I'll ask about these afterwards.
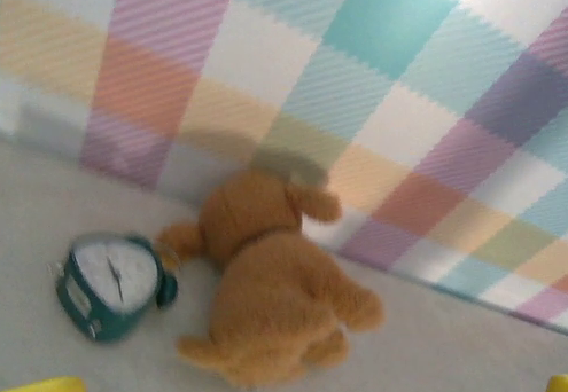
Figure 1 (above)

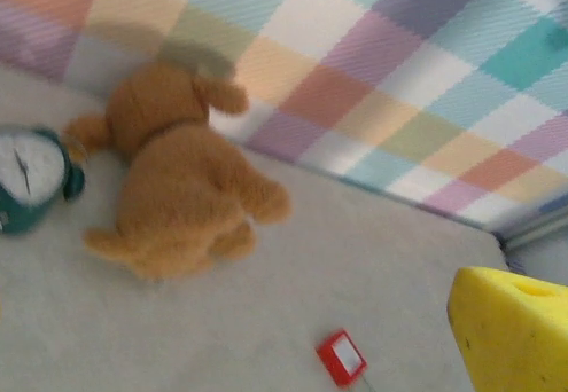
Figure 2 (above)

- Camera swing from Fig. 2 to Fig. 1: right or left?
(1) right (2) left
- (2)
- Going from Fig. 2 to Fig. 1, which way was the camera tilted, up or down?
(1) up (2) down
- (1)
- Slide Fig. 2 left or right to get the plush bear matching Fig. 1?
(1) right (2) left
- (1)
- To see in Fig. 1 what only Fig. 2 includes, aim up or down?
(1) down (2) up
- (1)
